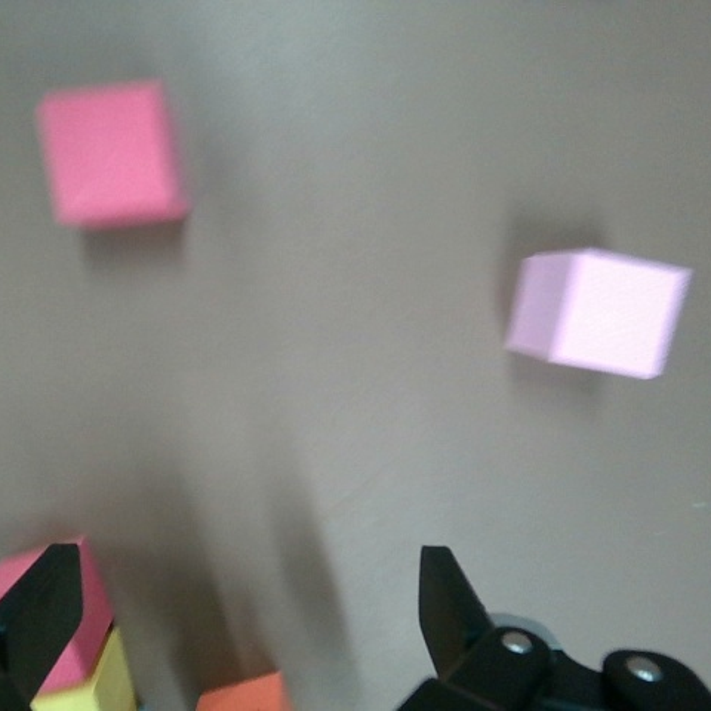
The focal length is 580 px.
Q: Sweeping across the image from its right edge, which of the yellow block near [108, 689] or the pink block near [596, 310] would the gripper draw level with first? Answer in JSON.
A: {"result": "the pink block"}
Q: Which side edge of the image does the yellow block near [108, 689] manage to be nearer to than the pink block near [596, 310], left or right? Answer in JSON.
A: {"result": "left"}
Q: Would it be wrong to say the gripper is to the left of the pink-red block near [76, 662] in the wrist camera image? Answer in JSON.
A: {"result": "yes"}
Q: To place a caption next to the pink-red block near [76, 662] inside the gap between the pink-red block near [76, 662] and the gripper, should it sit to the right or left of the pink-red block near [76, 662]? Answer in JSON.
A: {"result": "right"}
